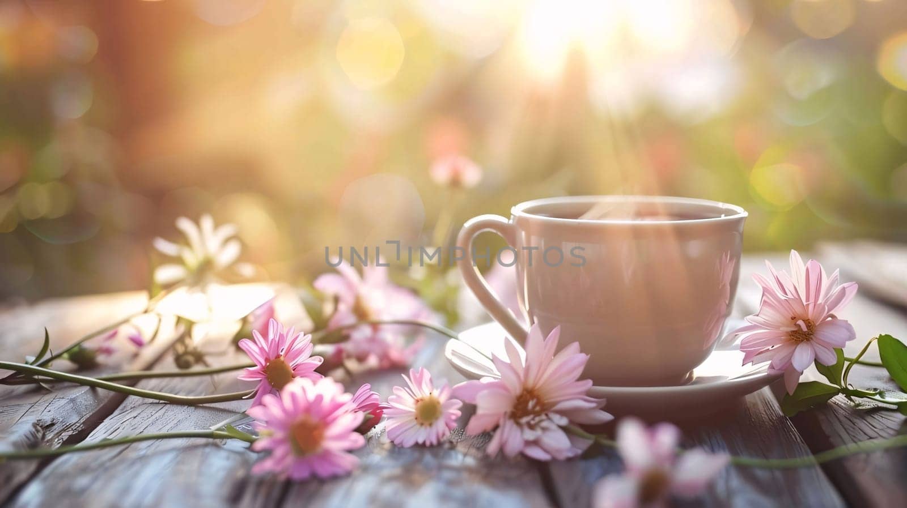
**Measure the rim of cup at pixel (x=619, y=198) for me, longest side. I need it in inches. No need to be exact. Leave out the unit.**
4

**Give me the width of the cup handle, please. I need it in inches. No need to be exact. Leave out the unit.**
1

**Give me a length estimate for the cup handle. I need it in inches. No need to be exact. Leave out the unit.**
2

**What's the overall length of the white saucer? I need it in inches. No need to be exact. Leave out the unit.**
5

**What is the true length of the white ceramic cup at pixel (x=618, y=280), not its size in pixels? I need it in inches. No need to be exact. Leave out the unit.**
4

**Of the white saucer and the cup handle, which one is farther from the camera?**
cup handle

